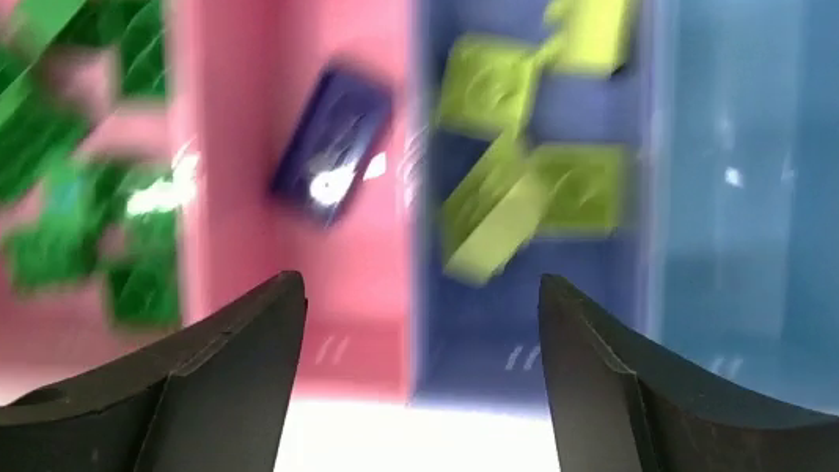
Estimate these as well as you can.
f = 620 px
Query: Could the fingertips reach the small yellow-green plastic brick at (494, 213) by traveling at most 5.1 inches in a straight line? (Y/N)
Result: Y
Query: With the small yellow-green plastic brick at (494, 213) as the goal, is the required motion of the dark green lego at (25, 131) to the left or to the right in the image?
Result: right
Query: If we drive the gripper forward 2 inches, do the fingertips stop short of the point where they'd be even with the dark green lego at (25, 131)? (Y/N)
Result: Y
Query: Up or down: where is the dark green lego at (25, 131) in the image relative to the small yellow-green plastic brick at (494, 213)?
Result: up
